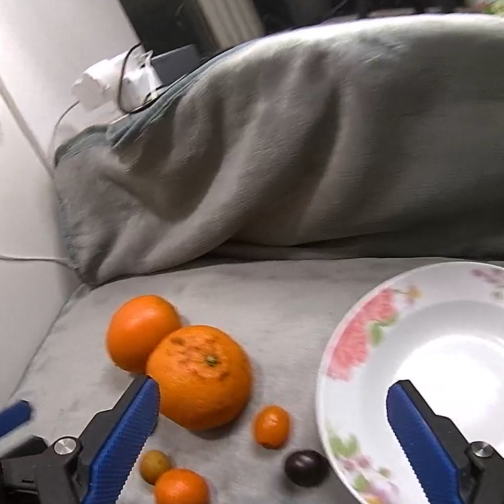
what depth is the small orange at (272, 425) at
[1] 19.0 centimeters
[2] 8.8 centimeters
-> 1
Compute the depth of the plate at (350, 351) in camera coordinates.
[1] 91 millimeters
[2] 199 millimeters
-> 2
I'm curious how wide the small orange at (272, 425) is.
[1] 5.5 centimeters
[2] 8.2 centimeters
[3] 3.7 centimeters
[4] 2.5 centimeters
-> 4
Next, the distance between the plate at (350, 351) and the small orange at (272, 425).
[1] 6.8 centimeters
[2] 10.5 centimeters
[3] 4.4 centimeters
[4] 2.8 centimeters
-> 1
